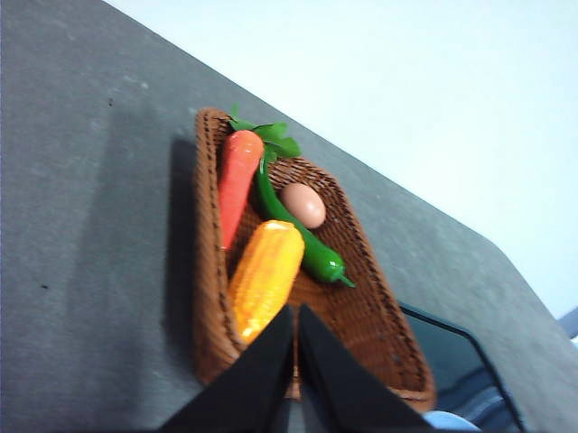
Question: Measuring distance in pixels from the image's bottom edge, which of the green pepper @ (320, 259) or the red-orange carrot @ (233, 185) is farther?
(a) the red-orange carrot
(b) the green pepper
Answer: a

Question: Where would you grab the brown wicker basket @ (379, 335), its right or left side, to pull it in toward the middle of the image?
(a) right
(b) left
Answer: b

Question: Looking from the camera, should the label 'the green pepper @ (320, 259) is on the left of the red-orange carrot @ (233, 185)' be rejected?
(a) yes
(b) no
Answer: a

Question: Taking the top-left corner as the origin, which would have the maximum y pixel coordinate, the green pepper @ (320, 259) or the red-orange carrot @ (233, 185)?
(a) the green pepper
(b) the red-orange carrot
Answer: a

